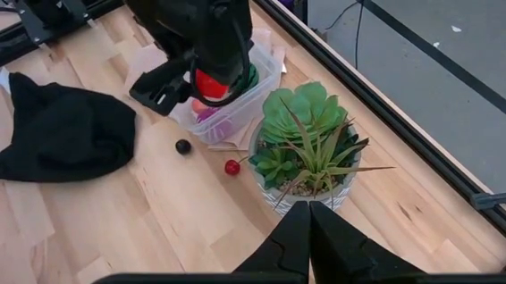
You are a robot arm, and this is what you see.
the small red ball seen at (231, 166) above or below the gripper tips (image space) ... above
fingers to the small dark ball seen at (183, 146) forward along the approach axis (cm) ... 35.3
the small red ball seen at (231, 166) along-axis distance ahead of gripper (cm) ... 32.2
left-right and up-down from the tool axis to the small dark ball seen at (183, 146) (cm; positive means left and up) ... (17.4, -8.3)
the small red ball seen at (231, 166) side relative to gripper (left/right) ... left
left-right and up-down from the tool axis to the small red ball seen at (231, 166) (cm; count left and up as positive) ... (9.4, -10.5)
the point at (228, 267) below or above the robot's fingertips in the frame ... below
